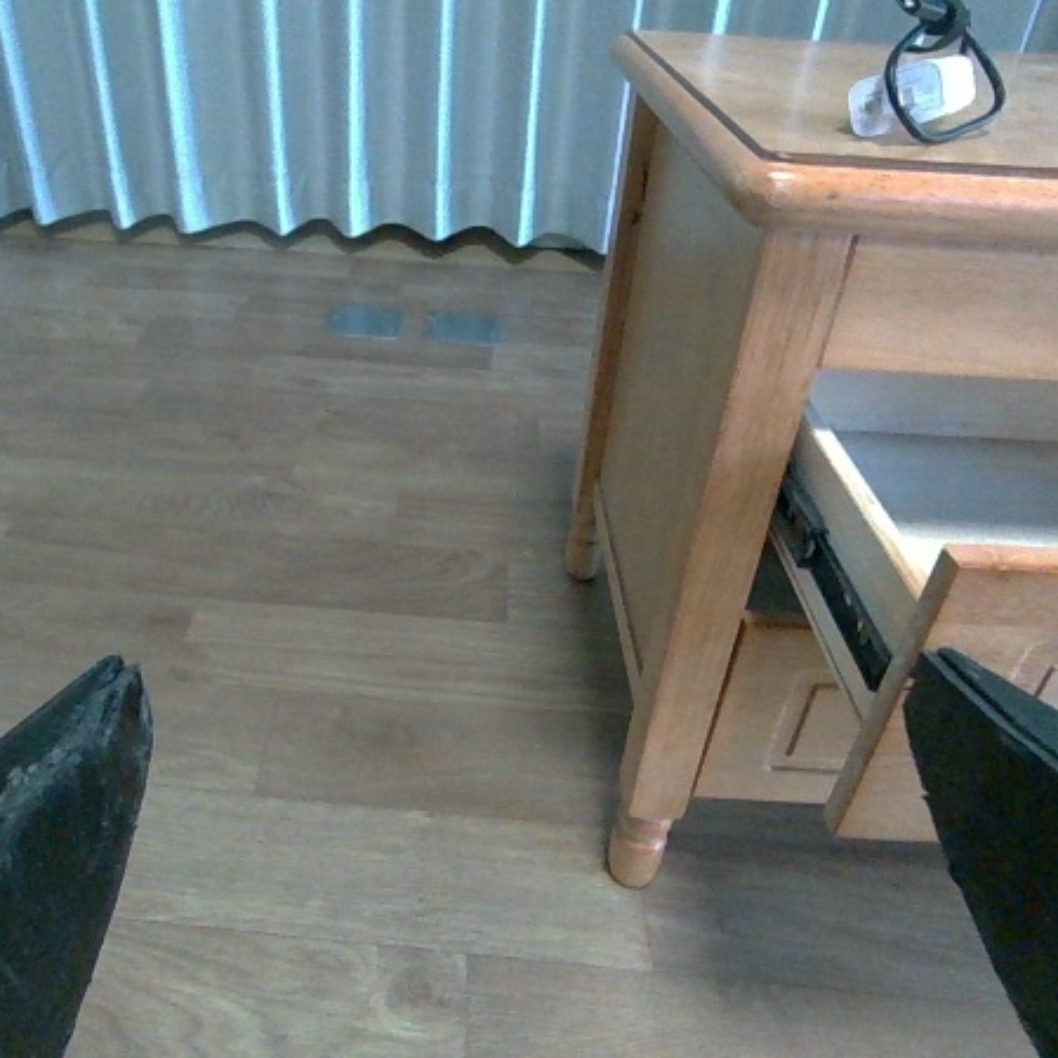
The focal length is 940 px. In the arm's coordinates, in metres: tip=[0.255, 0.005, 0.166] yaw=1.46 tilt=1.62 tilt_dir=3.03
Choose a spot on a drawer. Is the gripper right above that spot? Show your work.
Drawer: pixel (1028, 552)
Where the gripper would land: below the image
Gap right in the image ≈ 0.194 m
Gap up in the image ≈ 0.189 m
Image right, in the arm's axes = (cos(yaw), sin(yaw)) = (cos(1.46), sin(1.46)) = (0.111, 0.994)
Image up, in the arm's axes = (-sin(yaw), cos(yaw)) = (-0.994, 0.111)
Move = gap right × image right + gap up × image up = 0.194 × (0.111, 0.994) + 0.189 × (-0.994, 0.111) = (-0.166, 0.214) m
Goal = tip + move = (0.255, 0.005) + (-0.166, 0.214) = (0.089, 0.219) m
Distance to move = √((-0.166)² + 0.214²) = 0.271 m
Lined up (within 0.02 m)? 0.271 ≥ 0.02, so no
